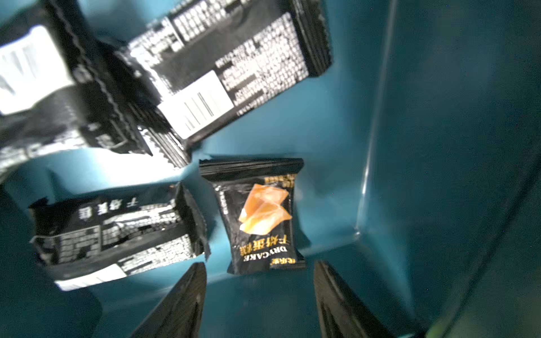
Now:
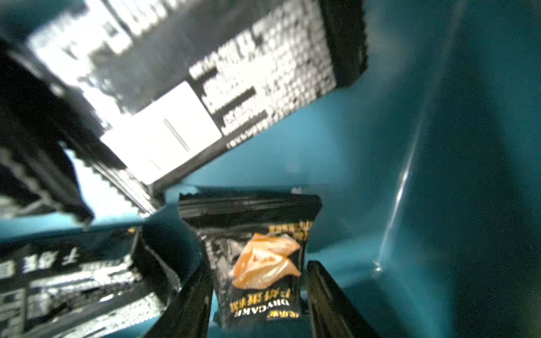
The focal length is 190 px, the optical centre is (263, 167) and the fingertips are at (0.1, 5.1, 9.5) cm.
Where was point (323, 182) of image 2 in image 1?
[307, 150]
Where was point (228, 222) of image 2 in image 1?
[236, 176]
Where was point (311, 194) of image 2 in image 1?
[297, 158]
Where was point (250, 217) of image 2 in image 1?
[251, 172]
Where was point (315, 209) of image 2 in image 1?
[298, 166]
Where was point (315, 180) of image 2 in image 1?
[301, 149]
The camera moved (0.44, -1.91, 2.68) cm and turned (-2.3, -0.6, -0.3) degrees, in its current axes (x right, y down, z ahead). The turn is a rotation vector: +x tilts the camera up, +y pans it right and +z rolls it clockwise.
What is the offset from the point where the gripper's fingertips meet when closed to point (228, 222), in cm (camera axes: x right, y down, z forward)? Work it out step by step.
In image 1: (236, 176)
Lens distortion: small
Without the rotation = (236, 176) rotated by (2.3, 0.6, 0.3) degrees = (238, 168)
Parallax in y = 168 − 222 = -54 px
Pixels from centre = 168 − 167 = 1 px
Depth = (focal length × move down − pixels from centre × move ahead) / parallax = (190 × (-1.91) − 1 × 2.68) / (-54) = (-362.9 − 2.68) / (-54) = -365.58 / (-54) = 6.8 cm
Right of the camera = (x − centre x) × depth / focal length = (228 − 263) × 6.8 / 190 = -1.3 cm
Down from the camera = (y − centre y) × depth / focal length = (222 − 167) × 6.8 / 190 = 2.0 cm
From the fingertips = (right, down, depth) − fingertips = (-1.3, 2.0, 6.8) − (0.1, 5.1, 9.5) = (-1.4, -3.1, -2.7) cm
Between the fingers? no
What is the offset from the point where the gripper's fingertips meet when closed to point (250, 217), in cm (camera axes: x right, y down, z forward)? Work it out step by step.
In image 1: (251, 172)
Lens distortion: small
Without the rotation = (251, 172) rotated by (2.3, 0.6, 0.3) degrees = (253, 164)
Parallax in y = 164 − 217 = -53 px
Pixels from centre = 164 − 167 = -3 px
Depth = (focal length × move down − pixels from centre × move ahead) / parallax = (190 × (-1.91) − (-3) × 2.68) / (-53) = (-362.9 − (-8.04)) / (-53) = -354.86 / (-53) = 6.7 cm
Right of the camera = (x − centre x) × depth / focal length = (250 − 263) × 6.7 / 190 = -0.5 cm
Down from the camera = (y − centre y) × depth / focal length = (217 − 167) × 6.7 / 190 = 1.8 cm
From the fingertips = (right, down, depth) − fingertips = (-0.5, 1.8, 6.7) − (0.1, 5.1, 9.5) = (-0.6, -3.3, -2.8) cm
Between the fingers? no
